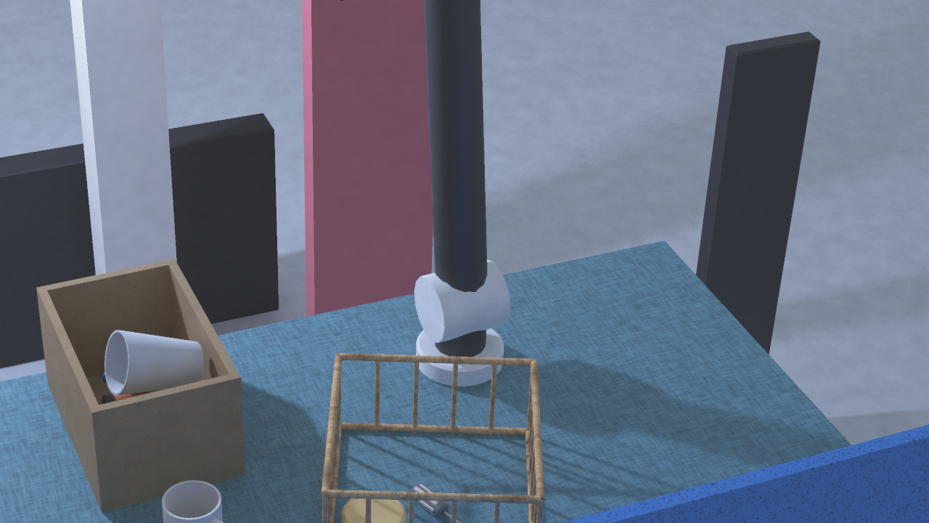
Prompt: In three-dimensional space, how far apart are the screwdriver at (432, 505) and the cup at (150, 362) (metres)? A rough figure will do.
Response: about 0.4 m

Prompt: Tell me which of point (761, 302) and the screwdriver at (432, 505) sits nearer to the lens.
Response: the screwdriver at (432, 505)

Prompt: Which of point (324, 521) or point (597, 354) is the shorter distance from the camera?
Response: point (324, 521)

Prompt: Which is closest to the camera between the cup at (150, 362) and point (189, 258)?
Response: the cup at (150, 362)

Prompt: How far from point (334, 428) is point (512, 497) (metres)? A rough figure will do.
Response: about 0.3 m

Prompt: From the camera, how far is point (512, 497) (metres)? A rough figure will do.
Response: about 2.3 m

